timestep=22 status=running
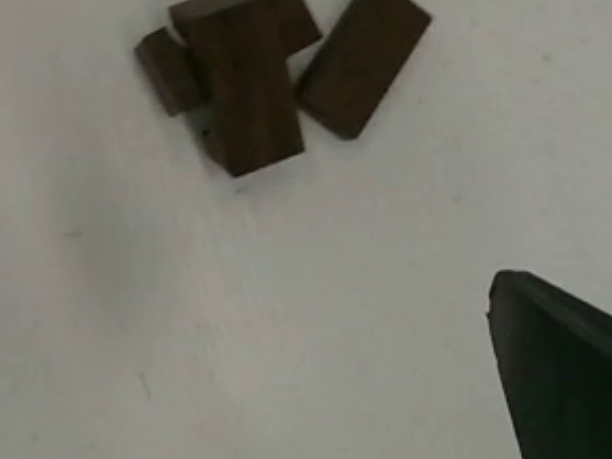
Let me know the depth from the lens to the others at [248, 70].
about 28.6 cm
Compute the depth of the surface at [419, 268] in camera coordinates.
about 34.7 cm
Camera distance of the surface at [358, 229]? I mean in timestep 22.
about 33.7 cm
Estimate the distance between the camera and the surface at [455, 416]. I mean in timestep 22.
about 35.6 cm
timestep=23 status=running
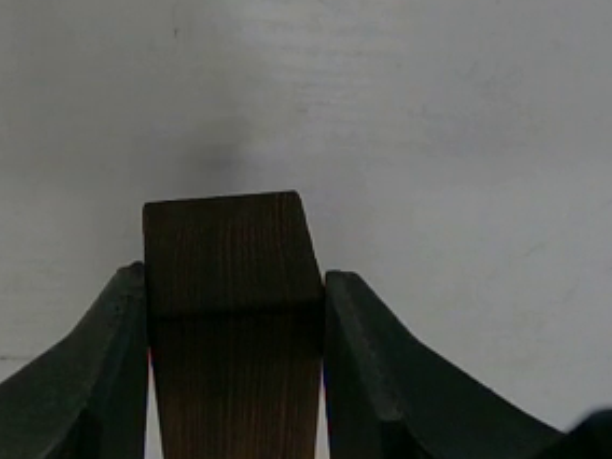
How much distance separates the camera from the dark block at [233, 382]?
about 14.8 cm
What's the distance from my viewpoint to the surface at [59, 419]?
about 8.4 cm
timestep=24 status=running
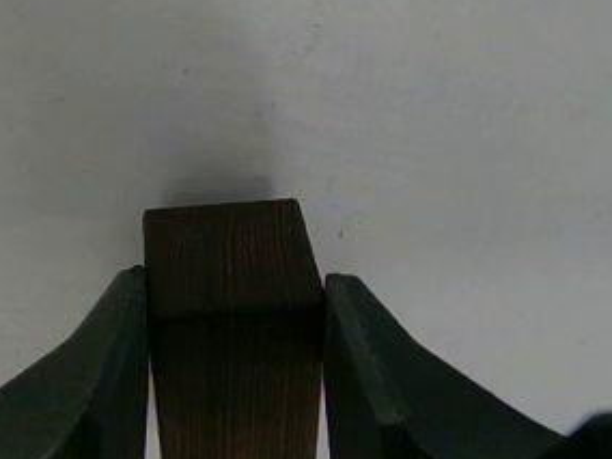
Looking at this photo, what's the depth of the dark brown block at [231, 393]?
about 14.8 cm
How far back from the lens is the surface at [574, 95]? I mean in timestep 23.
about 18.8 cm
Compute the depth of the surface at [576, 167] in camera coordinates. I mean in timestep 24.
about 18.4 cm
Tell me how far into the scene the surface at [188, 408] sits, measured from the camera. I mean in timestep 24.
about 14.7 cm
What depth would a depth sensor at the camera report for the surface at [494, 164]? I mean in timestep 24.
about 17.8 cm
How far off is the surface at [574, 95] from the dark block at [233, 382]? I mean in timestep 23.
about 9.8 cm
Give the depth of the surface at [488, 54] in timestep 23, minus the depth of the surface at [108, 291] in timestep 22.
-13.2 cm
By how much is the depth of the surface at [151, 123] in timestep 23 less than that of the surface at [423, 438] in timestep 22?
18.6 cm
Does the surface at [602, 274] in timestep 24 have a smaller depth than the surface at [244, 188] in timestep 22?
yes
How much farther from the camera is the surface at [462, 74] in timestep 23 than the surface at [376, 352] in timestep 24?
7.2 cm
